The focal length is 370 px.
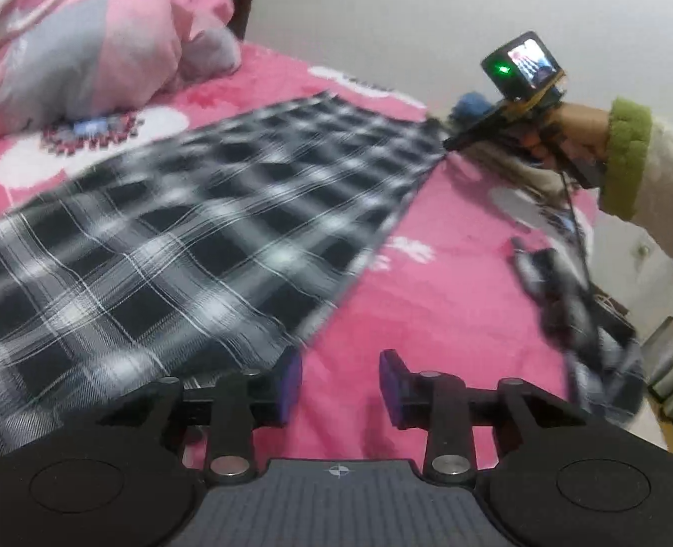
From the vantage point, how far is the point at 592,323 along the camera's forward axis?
0.766ft

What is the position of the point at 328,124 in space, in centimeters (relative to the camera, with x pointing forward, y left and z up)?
(44.8, 1.1, 18.6)

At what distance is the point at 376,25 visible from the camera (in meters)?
1.322

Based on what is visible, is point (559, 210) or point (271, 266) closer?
point (271, 266)

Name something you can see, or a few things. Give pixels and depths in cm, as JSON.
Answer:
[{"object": "pink bedspread", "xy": [439, 301], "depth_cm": 23.9}, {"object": "garment", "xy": [200, 240], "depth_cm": 22.2}]

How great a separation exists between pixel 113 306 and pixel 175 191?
11.8 centimetres

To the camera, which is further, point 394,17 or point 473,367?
point 394,17

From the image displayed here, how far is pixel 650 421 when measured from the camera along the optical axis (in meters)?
0.225

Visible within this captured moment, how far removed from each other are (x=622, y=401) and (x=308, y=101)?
52.3 cm

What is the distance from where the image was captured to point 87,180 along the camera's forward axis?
9.69 inches

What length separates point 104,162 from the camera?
0.885ft

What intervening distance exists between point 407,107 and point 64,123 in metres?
0.561

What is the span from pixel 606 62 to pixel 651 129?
1.088 meters

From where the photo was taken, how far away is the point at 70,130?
303 mm

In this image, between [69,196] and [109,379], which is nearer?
[109,379]

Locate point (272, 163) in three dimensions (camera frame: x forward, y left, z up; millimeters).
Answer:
(325, 57, 98)

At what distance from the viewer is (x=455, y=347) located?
0.696 ft

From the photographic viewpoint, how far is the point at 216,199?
0.261m
